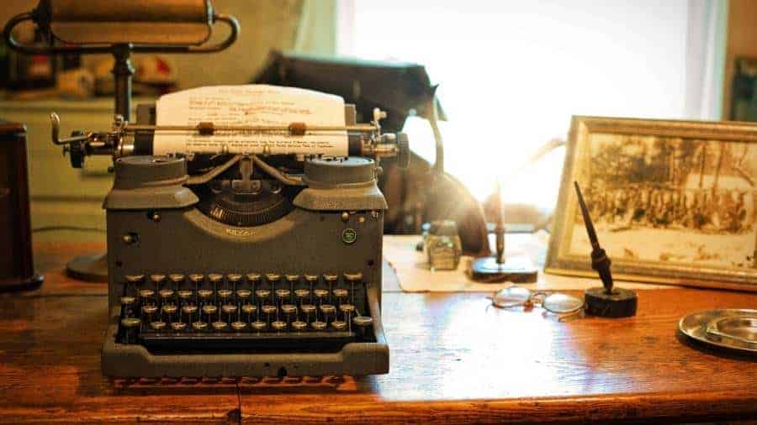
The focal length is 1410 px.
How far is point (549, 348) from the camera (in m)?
1.516
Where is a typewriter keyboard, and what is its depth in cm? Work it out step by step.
Position in the image: (244, 311)
Edges: (123, 311), (365, 311)
Size in pixels = 365 - 123 = 242 px
Physical size ≈ 25.0 cm
Distance = focal length × physical size / size in pixels = 1410 × 25.0 / 242 = 145.7 cm
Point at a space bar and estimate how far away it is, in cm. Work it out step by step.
Position in the image: (249, 342)
Edges: (140, 340), (353, 340)
Size in pixels = 353 - 140 = 213 px
Physical size ≈ 21.7 cm
Distance = focal length × physical size / size in pixels = 1410 × 21.7 / 213 = 143.6 cm
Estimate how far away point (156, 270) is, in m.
1.472
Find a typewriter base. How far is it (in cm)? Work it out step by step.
Position in the image: (246, 361)
Edges: (102, 364), (387, 354)
Size in pixels = √((387 - 102)² + (364 - 354)²) = 285 px
Physical size ≈ 28.2 cm
Distance = focal length × physical size / size in pixels = 1410 × 28.2 / 285 = 139.5 cm
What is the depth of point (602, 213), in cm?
183.1
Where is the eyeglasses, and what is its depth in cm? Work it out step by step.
Position in the image: (537, 300)
Edges: (492, 296), (583, 305)
Size in pixels = √((583 - 492)² + (305 - 296)²) = 91 px
Physical size ≈ 10.8 cm
Distance = focal length × physical size / size in pixels = 1410 × 10.8 / 91 = 167.3 cm
